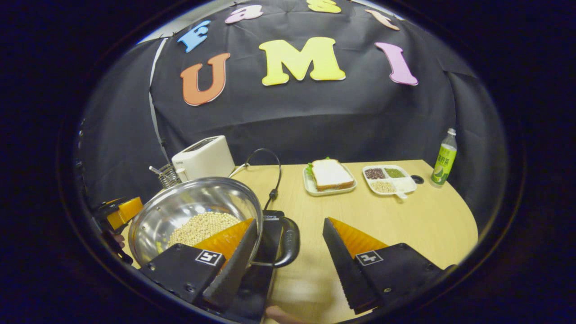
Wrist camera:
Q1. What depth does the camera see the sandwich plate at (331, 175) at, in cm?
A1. 39.5

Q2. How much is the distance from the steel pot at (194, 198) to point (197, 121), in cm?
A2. 53.4

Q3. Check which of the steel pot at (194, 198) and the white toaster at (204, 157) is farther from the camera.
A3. white toaster

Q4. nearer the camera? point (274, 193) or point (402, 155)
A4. point (274, 193)

